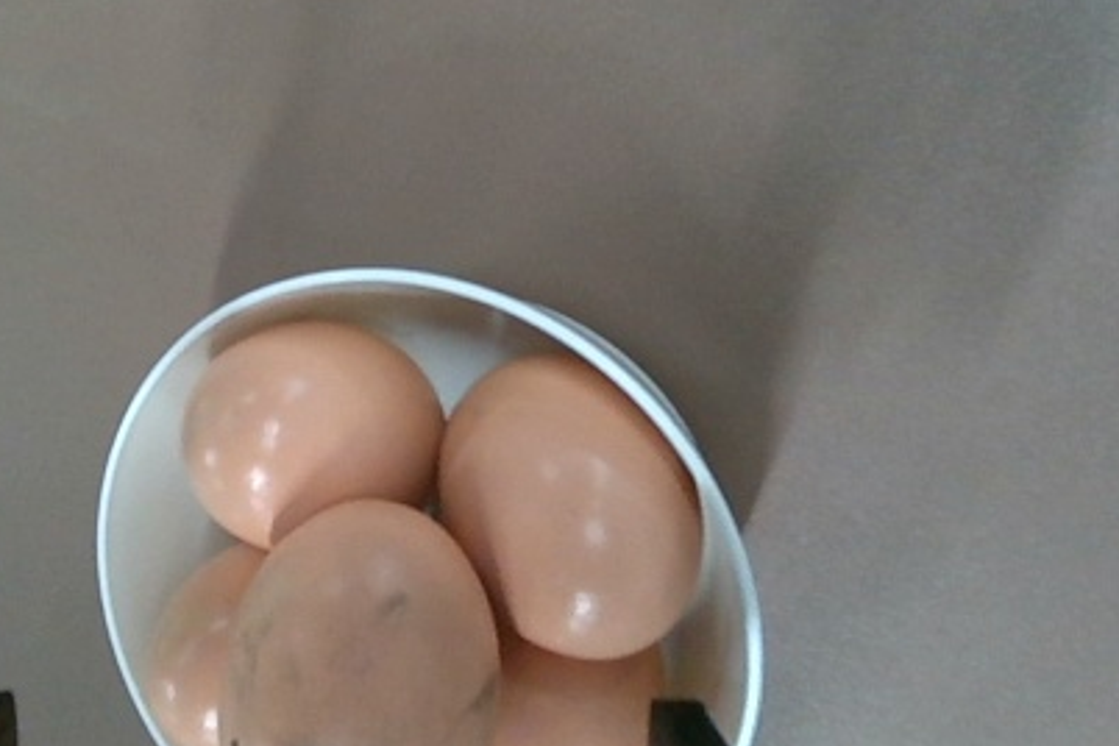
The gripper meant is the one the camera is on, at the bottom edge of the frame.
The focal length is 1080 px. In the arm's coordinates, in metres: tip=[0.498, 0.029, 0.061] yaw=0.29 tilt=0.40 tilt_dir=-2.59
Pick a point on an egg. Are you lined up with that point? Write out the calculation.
Egg: at (360, 702)
Going straight down, the gripper lands at: (342, 722)
Offset right in the image ≈ 0.011 m
Offset up in the image ≈ 0.016 m
Image right, in the arm's axes = (cos(yaw), sin(yaw)) = (cos(0.29), sin(0.29)) = (0.958, 0.286)
Image up, in the arm's axes = (-sin(yaw), cos(yaw)) = (-0.286, 0.958)
Move = offset right × image right + offset up × image up = 0.011 × (0.958, 0.286) + 0.016 × (-0.286, 0.958) = (0.006, 0.018) m
New position = tip + move = (0.498, 0.029) + (0.006, 0.018) = (0.504, 0.047) m
Distance to move = √(0.006² + 0.018²) = 0.019 m
Lined up (within 0.02 m)? 0.019 < 0.02, so yes
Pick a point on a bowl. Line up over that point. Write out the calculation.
Bowl: at (457, 327)
Going straight down, the gripper lands at: (342, 722)
Offset right in the image ≈ 0.007 m
Offset up in the image ≈ 0.056 m
Image right, in the arm's axes = (cos(yaw), sin(yaw)) = (cos(0.29), sin(0.29)) = (0.958, 0.286)
Image up, in the arm's axes = (-sin(yaw), cos(yaw)) = (-0.286, 0.958)
Move = offset right × image right + offset up × image up = 0.007 × (0.958, 0.286) + 0.056 × (-0.286, 0.958) = (-0.009, 0.056) m
New position = tip + move = (0.498, 0.029) + (-0.009, 0.056) = (0.489, 0.085) m
Distance to move = √((-0.009)² + 0.056²) = 0.057 m
Lined up before the move (within 0.02 m)? 0.057 ≥ 0.02, so no
